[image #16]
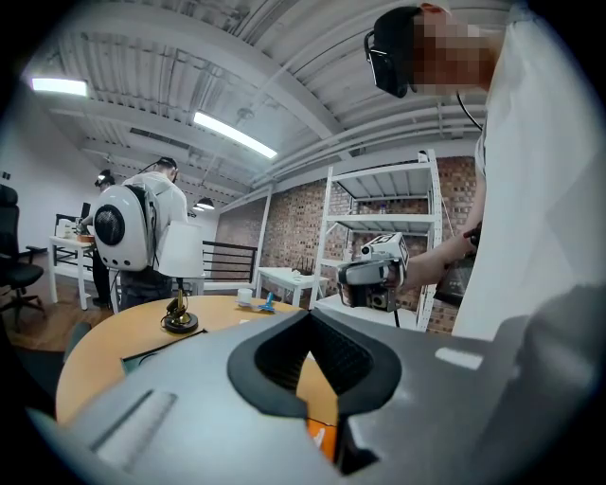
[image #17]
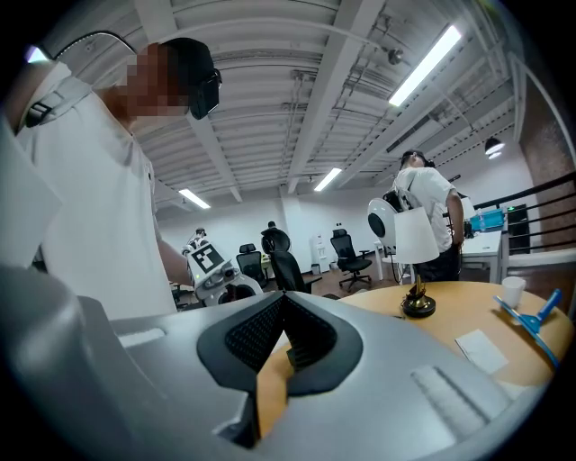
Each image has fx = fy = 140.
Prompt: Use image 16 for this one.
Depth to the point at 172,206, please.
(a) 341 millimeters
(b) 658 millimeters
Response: b

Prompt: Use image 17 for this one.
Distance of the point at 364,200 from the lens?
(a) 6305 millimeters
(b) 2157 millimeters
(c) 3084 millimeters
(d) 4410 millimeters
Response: d

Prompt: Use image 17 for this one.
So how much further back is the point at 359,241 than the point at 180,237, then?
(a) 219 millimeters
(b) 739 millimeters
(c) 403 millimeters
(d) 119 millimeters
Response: b

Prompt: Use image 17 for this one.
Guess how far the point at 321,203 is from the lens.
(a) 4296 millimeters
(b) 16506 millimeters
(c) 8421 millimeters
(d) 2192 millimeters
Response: a

